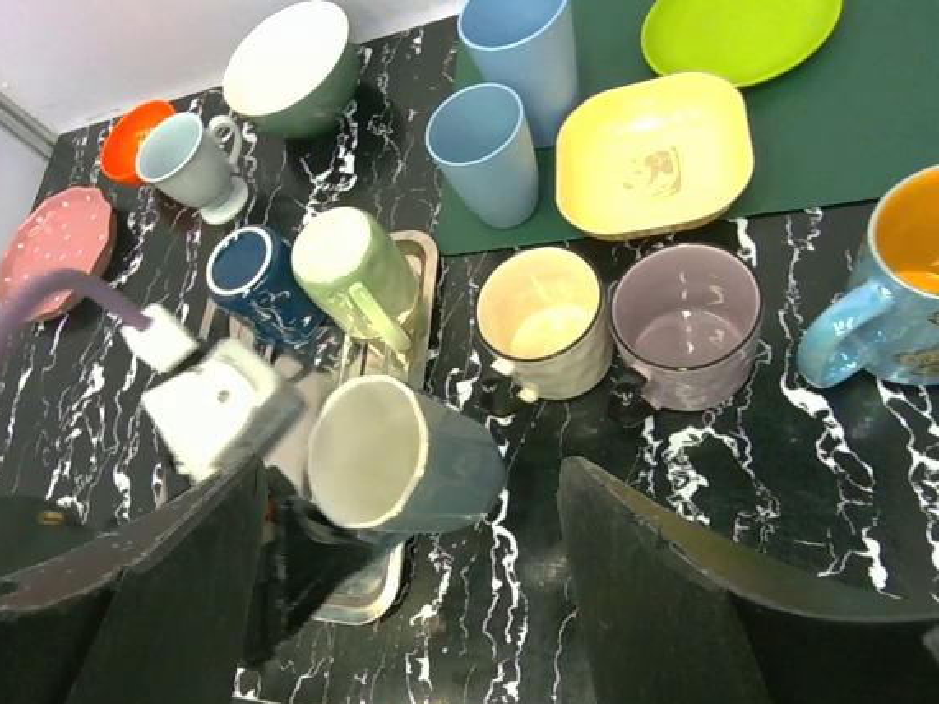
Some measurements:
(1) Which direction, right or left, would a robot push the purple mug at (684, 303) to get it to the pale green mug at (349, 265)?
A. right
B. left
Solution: B.
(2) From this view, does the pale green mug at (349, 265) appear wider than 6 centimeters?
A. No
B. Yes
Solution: B.
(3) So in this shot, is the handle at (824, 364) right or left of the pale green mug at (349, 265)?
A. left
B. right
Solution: B.
